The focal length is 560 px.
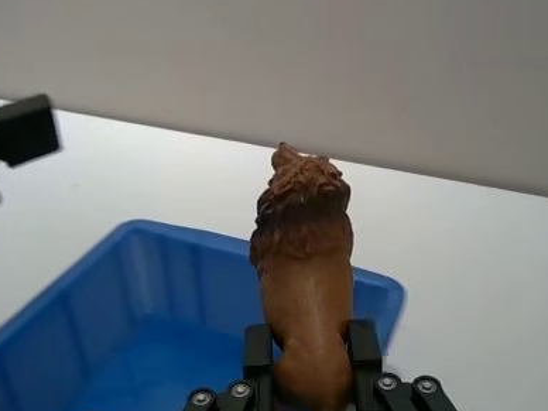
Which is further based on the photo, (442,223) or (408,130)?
(408,130)

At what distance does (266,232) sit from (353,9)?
15.19 inches

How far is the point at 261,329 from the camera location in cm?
16.0

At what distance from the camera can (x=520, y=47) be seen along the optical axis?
460 millimetres

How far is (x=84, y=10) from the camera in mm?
608

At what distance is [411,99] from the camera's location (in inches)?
20.47

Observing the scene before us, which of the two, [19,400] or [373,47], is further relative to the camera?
[373,47]

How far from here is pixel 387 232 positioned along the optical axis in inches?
18.30

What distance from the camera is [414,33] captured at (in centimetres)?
48.8

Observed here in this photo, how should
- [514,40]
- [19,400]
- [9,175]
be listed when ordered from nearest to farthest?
[19,400]
[514,40]
[9,175]

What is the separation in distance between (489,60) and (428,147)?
0.101 m

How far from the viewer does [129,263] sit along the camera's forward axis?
351mm

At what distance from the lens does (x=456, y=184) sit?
525 mm

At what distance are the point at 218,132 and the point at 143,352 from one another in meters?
0.323

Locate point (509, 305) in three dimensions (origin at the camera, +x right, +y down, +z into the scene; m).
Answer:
(0.167, 0.071, 0.388)

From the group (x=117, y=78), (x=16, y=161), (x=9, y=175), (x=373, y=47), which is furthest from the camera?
(x=117, y=78)

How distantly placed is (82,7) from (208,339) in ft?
1.388

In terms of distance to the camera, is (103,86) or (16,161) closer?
(16,161)

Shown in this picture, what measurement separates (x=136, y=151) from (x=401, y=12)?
0.989 feet

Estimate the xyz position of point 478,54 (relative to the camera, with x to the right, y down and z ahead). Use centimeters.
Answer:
(17.8, -13.2, 47.6)

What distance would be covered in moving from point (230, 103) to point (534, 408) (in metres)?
0.412

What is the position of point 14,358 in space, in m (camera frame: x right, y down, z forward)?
(-0.126, 0.074, 0.276)

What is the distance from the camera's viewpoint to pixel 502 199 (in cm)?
50.2
